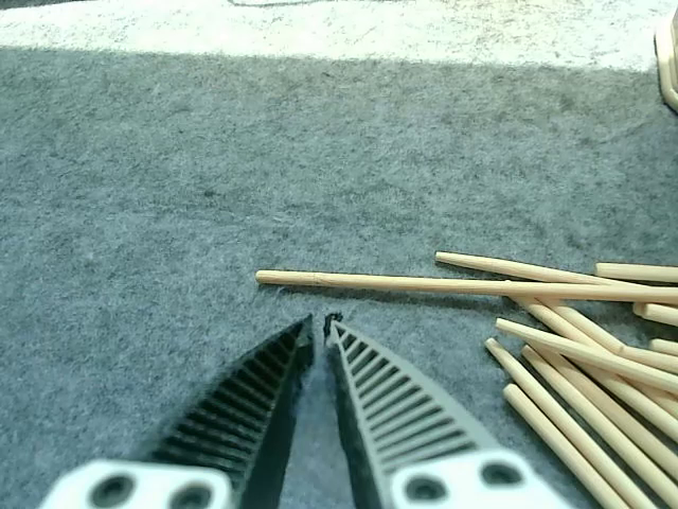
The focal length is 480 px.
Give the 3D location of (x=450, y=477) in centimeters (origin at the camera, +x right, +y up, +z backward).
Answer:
(1.7, -3.3, -7.1)

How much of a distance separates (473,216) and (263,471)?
147 millimetres

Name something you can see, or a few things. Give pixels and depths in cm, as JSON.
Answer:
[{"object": "single chopstick", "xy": [424, 284], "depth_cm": 18.5}]

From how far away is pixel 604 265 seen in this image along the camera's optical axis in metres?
0.179

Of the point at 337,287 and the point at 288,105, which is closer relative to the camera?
the point at 337,287

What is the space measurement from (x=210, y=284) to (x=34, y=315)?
8.2 cm

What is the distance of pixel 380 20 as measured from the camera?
0.276 metres

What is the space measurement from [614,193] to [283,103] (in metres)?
0.164

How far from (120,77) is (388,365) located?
26.1 centimetres

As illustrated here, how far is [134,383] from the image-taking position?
0.192 meters

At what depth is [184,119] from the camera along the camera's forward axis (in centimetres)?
26.1

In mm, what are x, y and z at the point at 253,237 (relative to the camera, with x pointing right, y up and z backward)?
(-38, 8, -217)

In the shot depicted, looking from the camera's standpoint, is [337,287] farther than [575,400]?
Yes

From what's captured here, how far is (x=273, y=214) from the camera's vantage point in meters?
0.220

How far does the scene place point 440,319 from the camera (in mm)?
184

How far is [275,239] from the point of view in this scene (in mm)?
214

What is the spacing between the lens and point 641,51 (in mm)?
235

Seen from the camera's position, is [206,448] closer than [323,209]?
Yes
